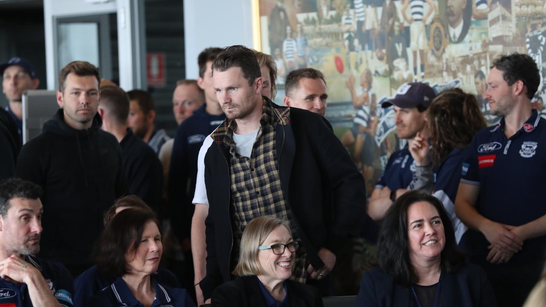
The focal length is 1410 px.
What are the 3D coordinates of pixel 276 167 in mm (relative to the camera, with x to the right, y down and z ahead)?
(13, 59, 5852)

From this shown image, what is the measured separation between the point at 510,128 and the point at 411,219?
169 cm

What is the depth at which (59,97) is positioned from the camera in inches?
313

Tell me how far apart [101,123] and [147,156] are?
1011 millimetres

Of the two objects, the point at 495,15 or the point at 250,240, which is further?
the point at 495,15

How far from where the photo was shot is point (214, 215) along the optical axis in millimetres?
6086

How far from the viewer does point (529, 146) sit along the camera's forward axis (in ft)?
24.0

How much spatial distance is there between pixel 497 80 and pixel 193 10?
13.9ft

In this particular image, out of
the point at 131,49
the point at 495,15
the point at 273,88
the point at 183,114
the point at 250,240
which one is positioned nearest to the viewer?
the point at 250,240

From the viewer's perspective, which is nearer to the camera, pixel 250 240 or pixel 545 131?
pixel 250 240

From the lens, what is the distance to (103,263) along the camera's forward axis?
5.80 meters

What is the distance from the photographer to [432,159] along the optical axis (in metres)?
8.40

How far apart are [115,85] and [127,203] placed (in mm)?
3464

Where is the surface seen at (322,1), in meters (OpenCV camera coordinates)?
(0.35, -1.08, 10.09)

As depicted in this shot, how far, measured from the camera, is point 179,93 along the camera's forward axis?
1097cm

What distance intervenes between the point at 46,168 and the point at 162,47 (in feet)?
19.8

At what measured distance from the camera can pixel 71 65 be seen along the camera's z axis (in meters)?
7.95

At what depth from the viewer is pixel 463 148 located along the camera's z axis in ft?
26.4

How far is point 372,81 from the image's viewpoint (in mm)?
9891

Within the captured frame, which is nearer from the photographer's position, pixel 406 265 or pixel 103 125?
pixel 406 265

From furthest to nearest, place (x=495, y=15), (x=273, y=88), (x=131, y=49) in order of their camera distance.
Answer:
(x=131, y=49), (x=495, y=15), (x=273, y=88)

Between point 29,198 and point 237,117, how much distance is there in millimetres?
1106

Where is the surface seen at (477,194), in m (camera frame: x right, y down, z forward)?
(1.12, 0.23, 7.75)
